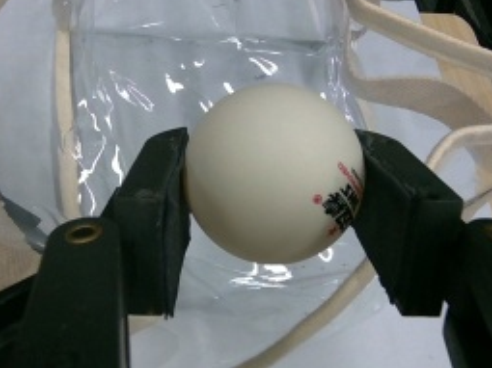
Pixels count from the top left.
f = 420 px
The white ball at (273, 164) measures 1.4 in across.
